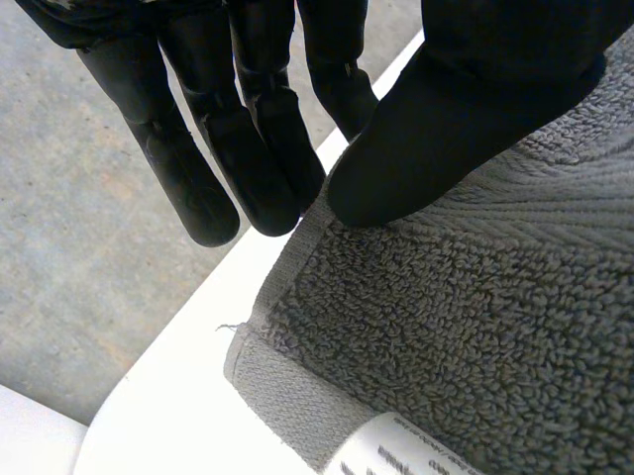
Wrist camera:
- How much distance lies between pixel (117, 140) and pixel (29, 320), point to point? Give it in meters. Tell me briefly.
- About 0.232 meters apart.
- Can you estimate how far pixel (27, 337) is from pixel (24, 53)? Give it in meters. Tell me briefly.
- Around 0.313 meters.
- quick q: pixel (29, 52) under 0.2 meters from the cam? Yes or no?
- no
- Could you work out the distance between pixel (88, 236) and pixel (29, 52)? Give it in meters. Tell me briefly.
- Roughly 0.200 meters.
